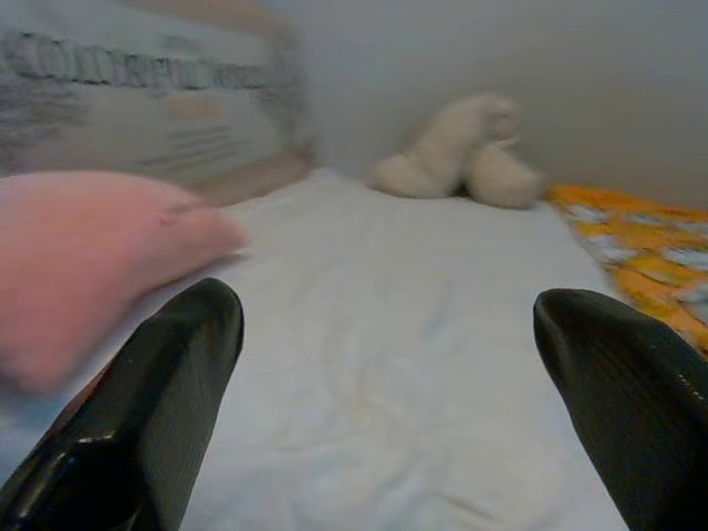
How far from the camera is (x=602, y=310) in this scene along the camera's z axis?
81 millimetres

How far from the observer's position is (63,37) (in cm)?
64.2

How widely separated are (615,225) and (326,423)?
933mm

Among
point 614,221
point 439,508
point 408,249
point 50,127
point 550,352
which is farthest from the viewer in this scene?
point 614,221

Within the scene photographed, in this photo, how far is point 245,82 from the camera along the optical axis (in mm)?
1084

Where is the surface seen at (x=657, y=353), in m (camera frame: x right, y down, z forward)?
(0.046, 0.014, 0.067)

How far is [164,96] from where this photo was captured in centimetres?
83.4

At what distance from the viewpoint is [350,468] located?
35.6 centimetres

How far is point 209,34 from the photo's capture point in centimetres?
95.3

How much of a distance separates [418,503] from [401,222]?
2.179 feet

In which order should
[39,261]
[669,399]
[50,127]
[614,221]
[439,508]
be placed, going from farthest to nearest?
[614,221] > [50,127] > [39,261] > [439,508] > [669,399]

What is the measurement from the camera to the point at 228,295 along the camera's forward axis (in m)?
0.10

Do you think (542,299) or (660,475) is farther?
(542,299)

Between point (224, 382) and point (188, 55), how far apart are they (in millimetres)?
956

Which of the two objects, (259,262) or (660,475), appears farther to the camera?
(259,262)

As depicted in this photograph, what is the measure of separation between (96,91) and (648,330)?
81.1cm

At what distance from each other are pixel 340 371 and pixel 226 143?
2.374ft

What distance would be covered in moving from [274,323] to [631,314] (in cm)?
48.4

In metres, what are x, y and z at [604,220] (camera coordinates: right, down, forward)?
(0.604, -0.095, 1.075)

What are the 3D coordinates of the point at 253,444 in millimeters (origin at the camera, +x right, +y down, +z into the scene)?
(-81, 151, 369)

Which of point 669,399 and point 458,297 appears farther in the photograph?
point 458,297

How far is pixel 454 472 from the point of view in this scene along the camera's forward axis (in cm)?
35.9

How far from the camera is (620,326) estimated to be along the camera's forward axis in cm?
7.4
